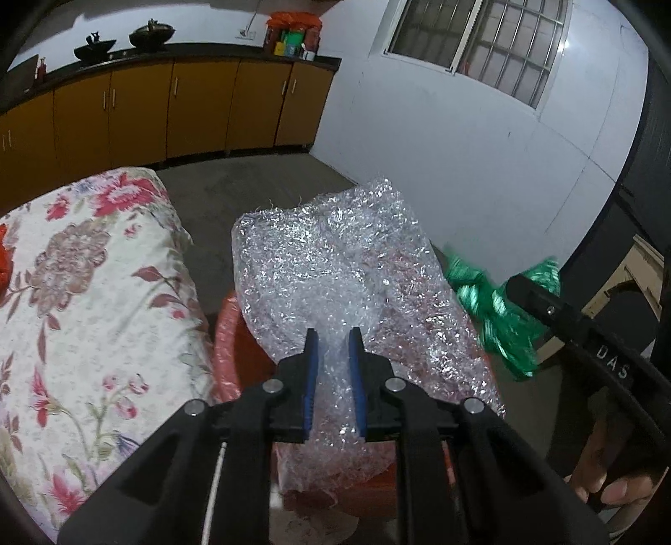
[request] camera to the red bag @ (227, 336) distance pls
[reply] Estimated at 18.5 cm.
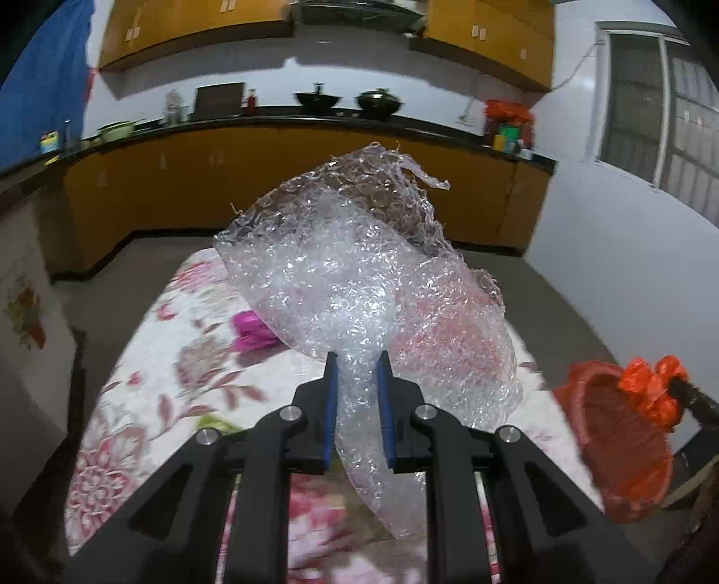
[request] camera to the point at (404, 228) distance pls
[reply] Estimated at 14.7 cm.
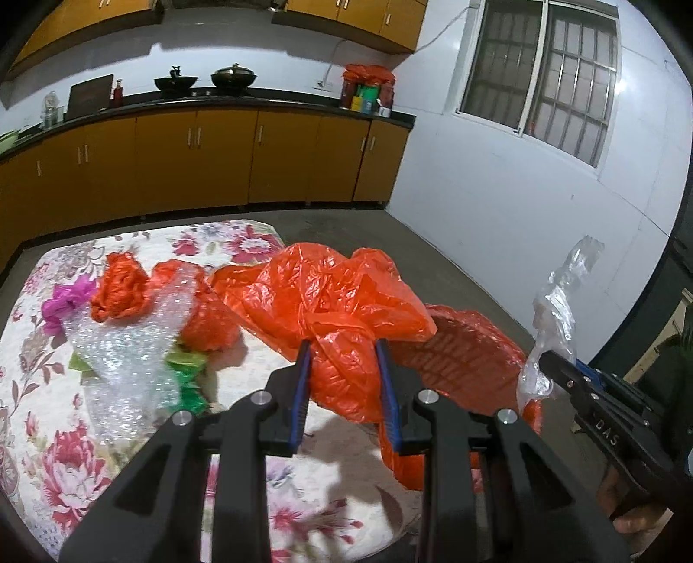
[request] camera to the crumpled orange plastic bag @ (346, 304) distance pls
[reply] Estimated at 12.7 cm.
